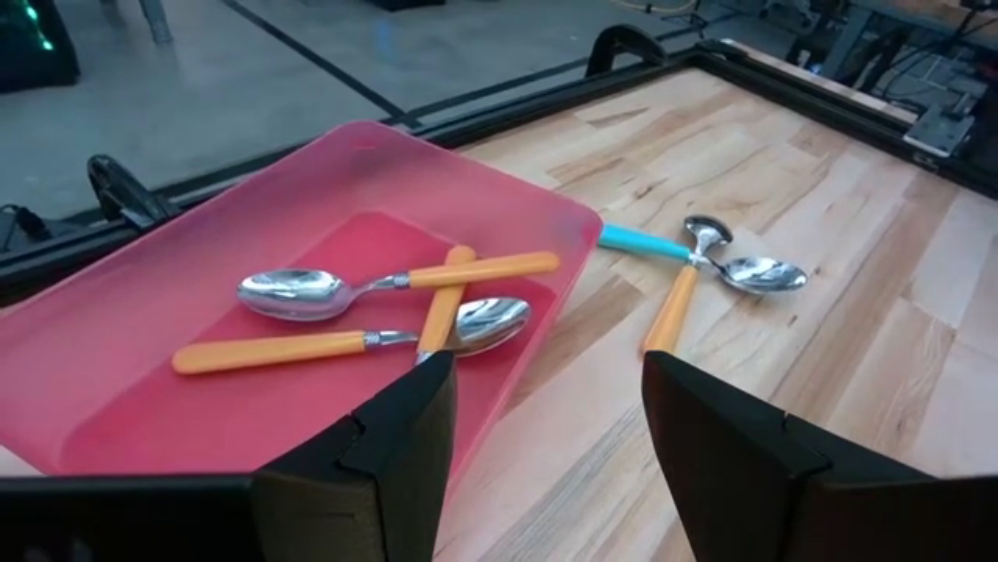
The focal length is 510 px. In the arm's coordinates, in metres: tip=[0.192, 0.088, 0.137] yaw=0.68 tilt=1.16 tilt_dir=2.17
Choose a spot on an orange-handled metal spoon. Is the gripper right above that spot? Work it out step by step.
Orange-handled metal spoon: at (438, 325)
Going straight down, the gripper lands: below the picture
Offset right in the picture ≈ -0.026 m
Offset up in the picture ≈ 0.129 m
Picture right, in the arm's axes = (cos(yaw), sin(yaw)) = (cos(0.68), sin(0.68)) = (0.778, 0.629)
Picture up, in the arm's axes = (-sin(yaw), cos(yaw)) = (-0.629, 0.778)
Move = offset right × picture right + offset up × picture up = -0.026 × (0.778, 0.629) + 0.129 × (-0.629, 0.778) = (-0.101, 0.084) m
Goal = tip + move = (0.192, 0.088) + (-0.101, 0.084) = (0.091, 0.172) m
Distance to move = √((-0.101)² + 0.084²) = 0.131 m
Lined up (within 0.02 m)? 0.131 ≥ 0.02, so no
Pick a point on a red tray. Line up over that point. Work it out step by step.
Red tray: at (362, 208)
Going straight down, the gripper lands: below the picture
Offset right in the picture ≈ -0.093 m
Offset up in the picture ≈ 0.243 m
Picture right, in the arm's axes = (cos(yaw), sin(yaw)) = (cos(0.68), sin(0.68)) = (0.778, 0.629)
Picture up, in the arm's axes = (-sin(yaw), cos(yaw)) = (-0.629, 0.778)
Move = offset right × picture right + offset up × picture up = -0.093 × (0.778, 0.629) + 0.243 × (-0.629, 0.778) = (-0.225, 0.131) m
Goal = tip + move = (0.192, 0.088) + (-0.225, 0.131) = (-0.033, 0.219) m
Distance to move = √((-0.225)² + 0.131²) = 0.260 m
Lined up already (within 0.02 m)? 0.260 ≥ 0.02, so no
